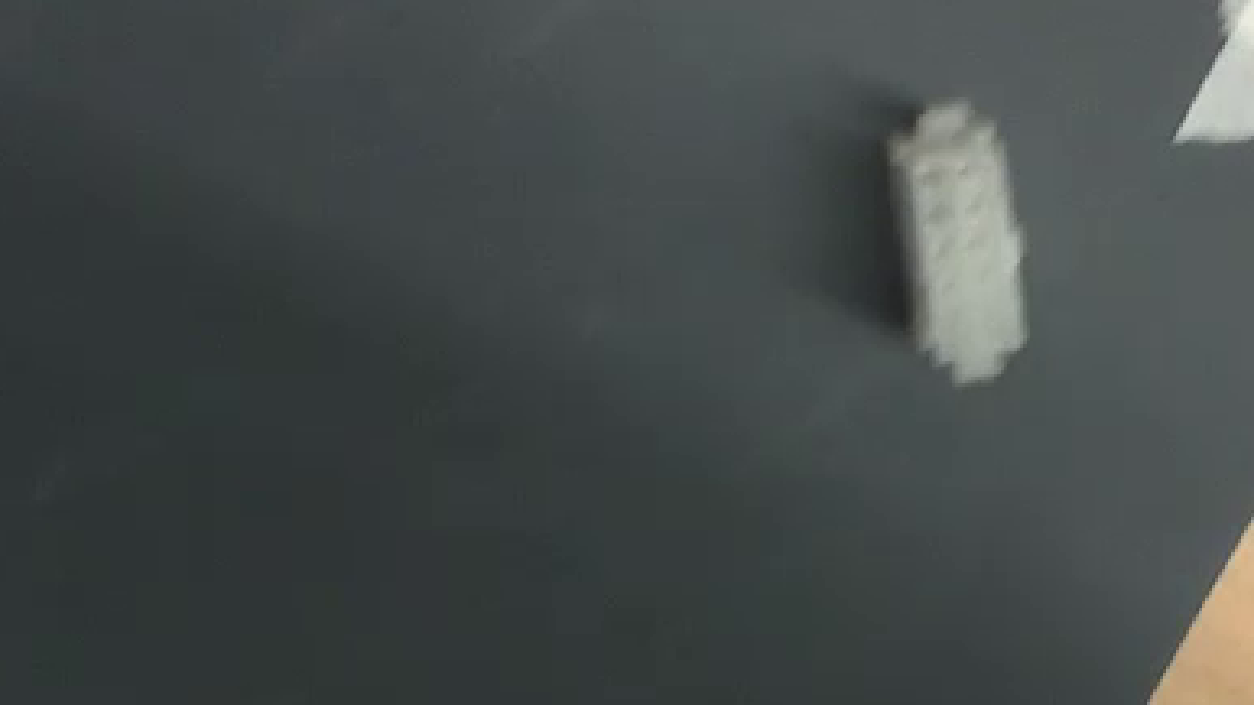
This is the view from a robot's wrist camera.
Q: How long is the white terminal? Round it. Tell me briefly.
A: It measures roughly 0.03 m.
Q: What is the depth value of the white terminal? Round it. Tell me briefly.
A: 0.22 m, roughly.
